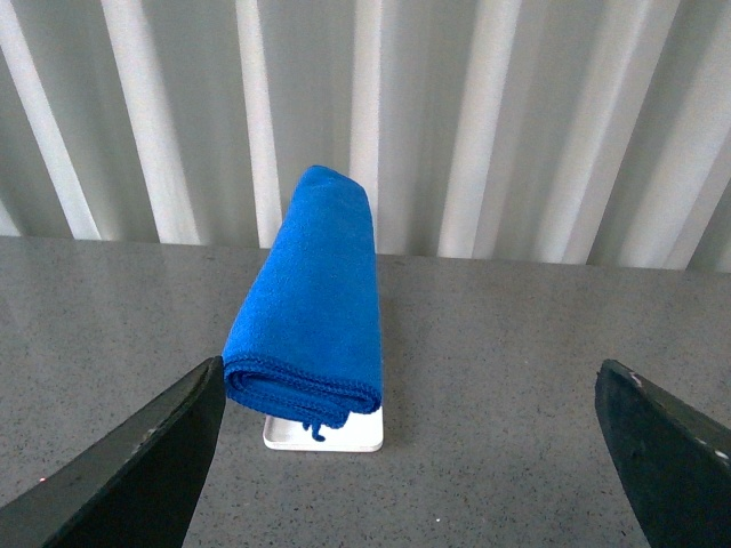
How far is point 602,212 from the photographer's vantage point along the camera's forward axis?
691mm

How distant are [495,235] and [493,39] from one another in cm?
28.7

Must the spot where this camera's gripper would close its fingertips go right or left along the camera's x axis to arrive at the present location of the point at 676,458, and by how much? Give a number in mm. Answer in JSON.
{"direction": "right", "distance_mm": 44}

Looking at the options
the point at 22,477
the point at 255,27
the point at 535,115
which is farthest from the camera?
the point at 535,115

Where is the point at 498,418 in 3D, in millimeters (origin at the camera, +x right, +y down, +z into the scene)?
(129, 133, 440)

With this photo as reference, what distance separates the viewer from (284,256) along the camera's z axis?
0.376 metres

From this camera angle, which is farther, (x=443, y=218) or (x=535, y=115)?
(x=443, y=218)

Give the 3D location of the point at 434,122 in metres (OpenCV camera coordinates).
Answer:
(0.097, -0.220, 0.633)

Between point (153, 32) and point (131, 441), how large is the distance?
622 millimetres

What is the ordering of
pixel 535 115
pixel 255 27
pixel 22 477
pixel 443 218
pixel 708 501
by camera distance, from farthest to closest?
pixel 443 218 > pixel 535 115 > pixel 255 27 > pixel 22 477 > pixel 708 501

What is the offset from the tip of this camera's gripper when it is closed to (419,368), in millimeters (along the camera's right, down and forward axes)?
(50, 74, 394)

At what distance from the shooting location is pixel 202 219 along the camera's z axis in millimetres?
708

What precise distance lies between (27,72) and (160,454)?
693mm

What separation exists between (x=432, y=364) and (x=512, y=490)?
0.159 meters

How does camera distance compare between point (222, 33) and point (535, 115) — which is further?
point (535, 115)

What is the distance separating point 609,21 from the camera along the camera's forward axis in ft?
1.800

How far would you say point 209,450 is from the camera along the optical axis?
0.303 feet

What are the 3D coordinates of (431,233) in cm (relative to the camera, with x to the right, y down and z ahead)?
(10.6, -7.6, 73.4)

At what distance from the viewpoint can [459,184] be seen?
65.6 centimetres

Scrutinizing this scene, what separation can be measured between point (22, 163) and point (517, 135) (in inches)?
28.95

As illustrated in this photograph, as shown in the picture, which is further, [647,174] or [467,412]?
[647,174]

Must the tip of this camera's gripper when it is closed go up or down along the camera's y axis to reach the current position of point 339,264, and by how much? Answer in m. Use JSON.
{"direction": "up", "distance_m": 0.035}

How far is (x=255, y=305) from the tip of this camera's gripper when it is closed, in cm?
23.6

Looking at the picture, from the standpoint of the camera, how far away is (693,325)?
0.587 meters

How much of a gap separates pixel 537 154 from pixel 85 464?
2.290 feet

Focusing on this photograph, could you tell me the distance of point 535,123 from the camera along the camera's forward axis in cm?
63.4

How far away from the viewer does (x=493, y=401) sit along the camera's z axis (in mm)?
459
